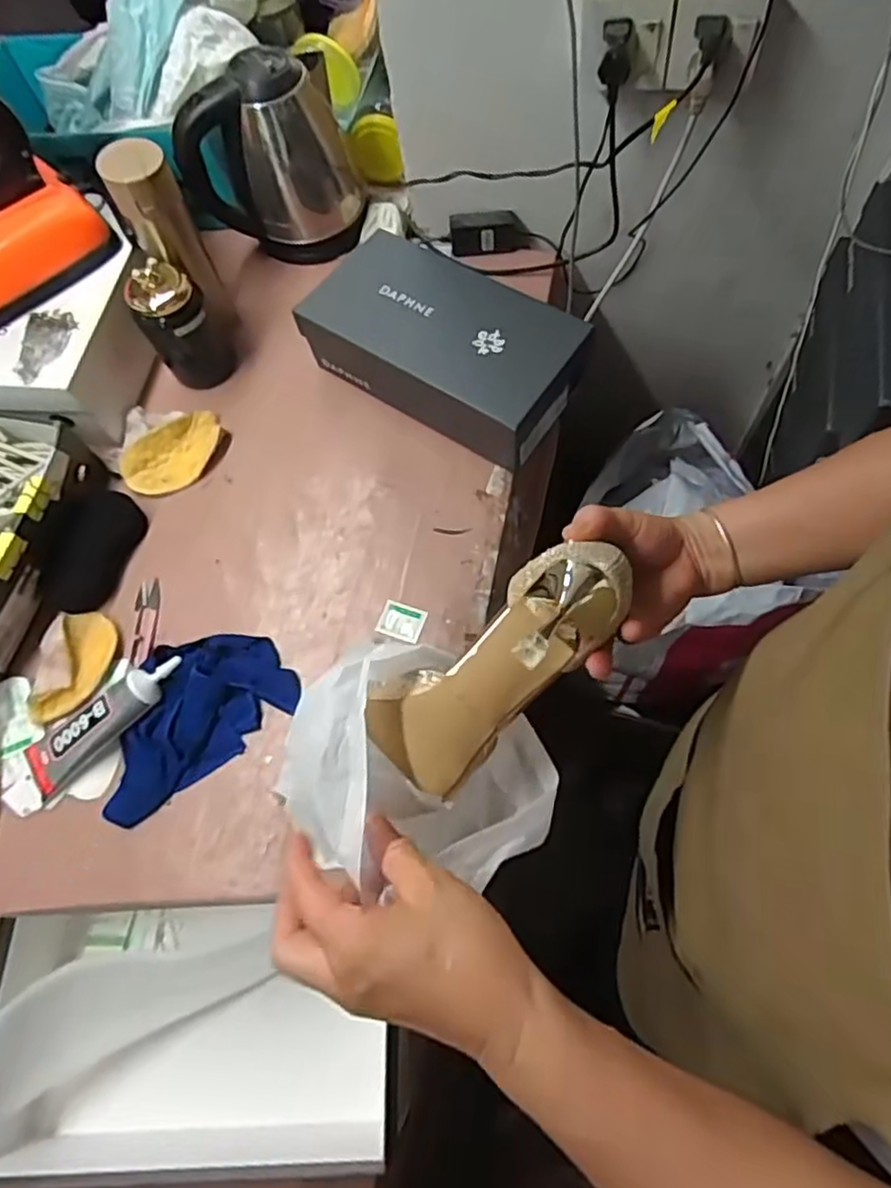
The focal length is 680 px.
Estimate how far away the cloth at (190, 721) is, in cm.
64.2
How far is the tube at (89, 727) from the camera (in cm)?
63.2
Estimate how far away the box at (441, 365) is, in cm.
78.3
